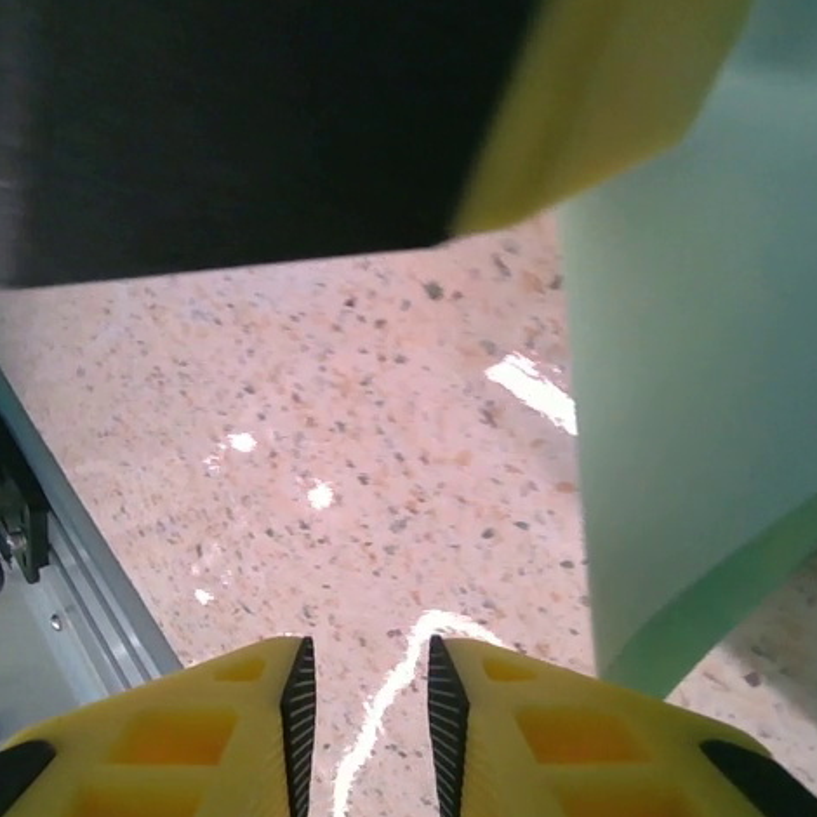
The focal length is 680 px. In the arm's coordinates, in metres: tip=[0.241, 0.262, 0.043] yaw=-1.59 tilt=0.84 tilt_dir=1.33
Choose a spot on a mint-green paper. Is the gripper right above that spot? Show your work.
Mint-green paper: at (739, 272)
Going straight down, the gripper lands at: (537, 571)
Offset right in the image ≈ 0.026 m
Offset up in the image ≈ 0.053 m
Image right, in the arm's axes = (cos(yaw), sin(yaw)) = (cos(-1.59), sin(-1.59)) = (-0.019, -1.000)
Image up, in the arm's axes = (-sin(yaw), cos(yaw)) = (1.000, -0.019)
Move = offset right × image right + offset up × image up = 0.026 × (-0.019, -1.000) + 0.053 × (1.000, -0.019) = (0.053, -0.027) m
Target = tip + move = (0.241, 0.262) + (0.053, -0.027) = (0.294, 0.235) m
Distance to move = √(0.053² + (-0.027)²) = 0.059 m
Lined up (within 0.02 m)? 0.059 ≥ 0.02, so no
